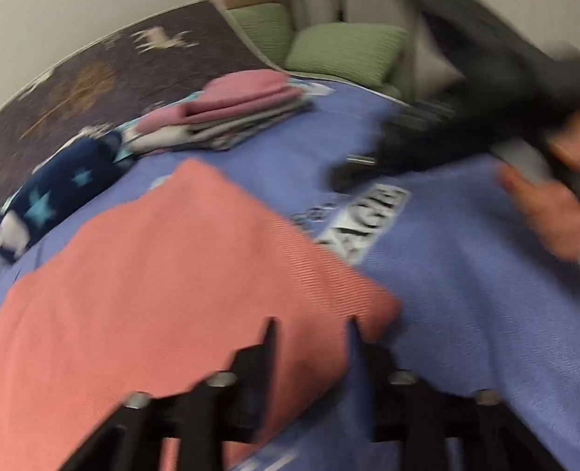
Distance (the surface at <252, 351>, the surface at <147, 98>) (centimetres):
105.5
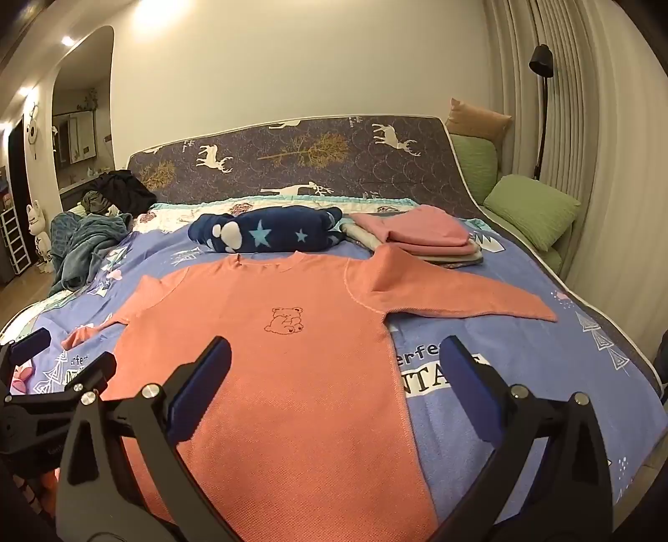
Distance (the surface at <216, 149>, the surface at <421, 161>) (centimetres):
107.5
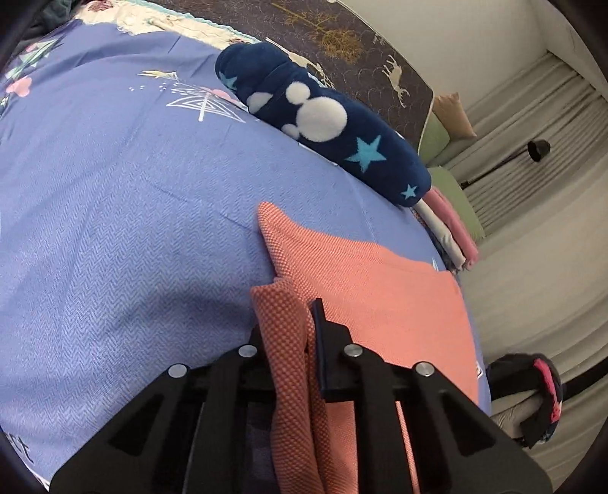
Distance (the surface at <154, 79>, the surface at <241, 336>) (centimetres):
32.3
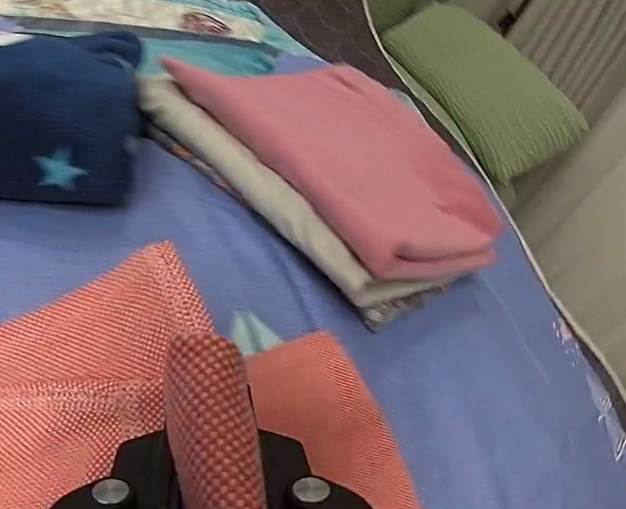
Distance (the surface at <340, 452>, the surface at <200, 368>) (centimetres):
15.6
